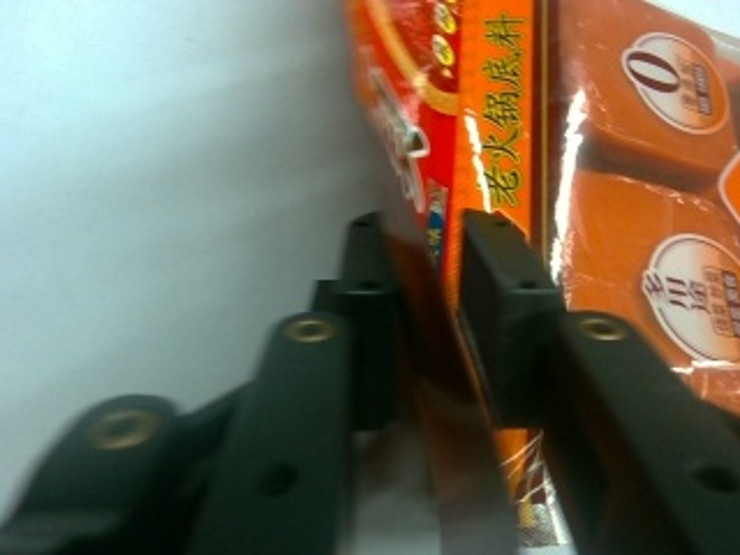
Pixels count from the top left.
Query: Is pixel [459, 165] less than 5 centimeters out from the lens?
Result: No
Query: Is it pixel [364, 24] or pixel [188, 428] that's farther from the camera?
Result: Pixel [364, 24]
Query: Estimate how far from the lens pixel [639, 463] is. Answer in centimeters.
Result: Approximately 5.1 centimeters
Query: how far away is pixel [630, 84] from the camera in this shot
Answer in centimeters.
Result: Approximately 13.7 centimeters
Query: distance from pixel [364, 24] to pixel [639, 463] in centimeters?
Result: Approximately 11.9 centimeters
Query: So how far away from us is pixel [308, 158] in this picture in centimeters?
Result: Approximately 12.1 centimeters
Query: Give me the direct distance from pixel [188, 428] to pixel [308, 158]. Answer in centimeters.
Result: Approximately 7.5 centimeters
